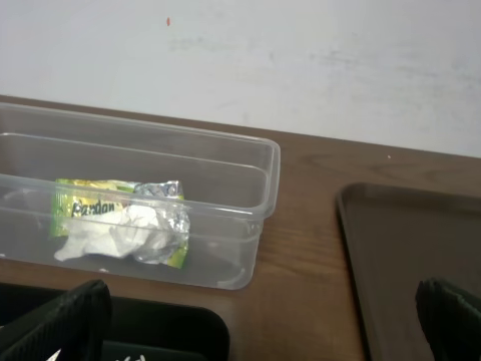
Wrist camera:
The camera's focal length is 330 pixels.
**Question:** The large brown serving tray at x=464, y=250, left or right of the fingertips, and how much (centimetres)?
**Answer:** 23.3 to the right

**Question:** Estimate depth: the crumpled snack wrapper at x=123, y=221. In centimetres, please. Leave out the unit.
**Answer:** 25.2

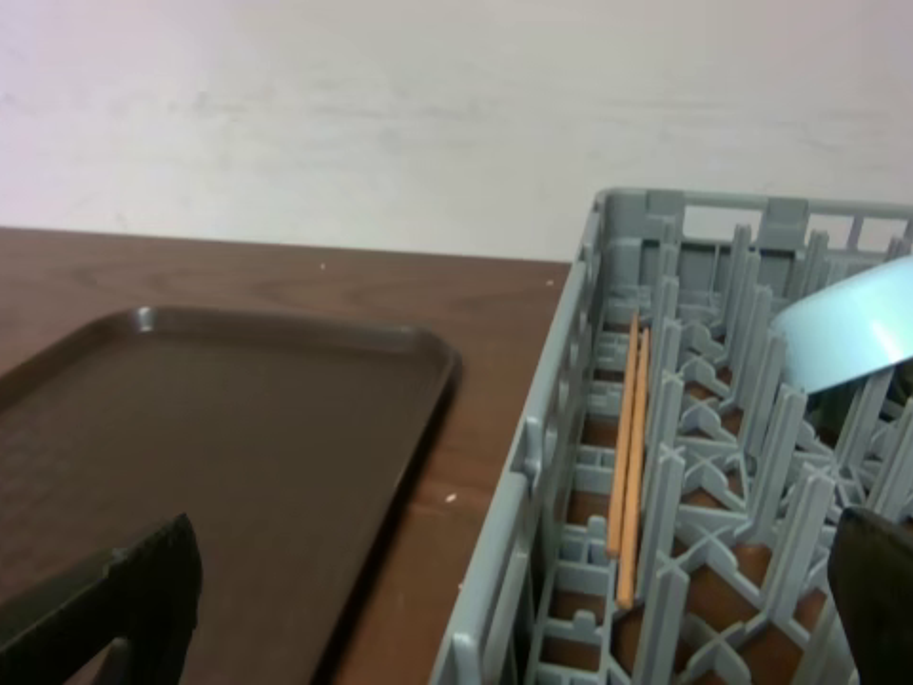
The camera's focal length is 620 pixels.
**Question:** The tray at x=164, y=457, left or right of the fingertips, and how much (centimetres)?
**Answer:** 21.1 to the left

**Question:** Estimate depth: the tray at x=164, y=457. In centimetres, please. Leave out the unit.
**Answer:** 36.5

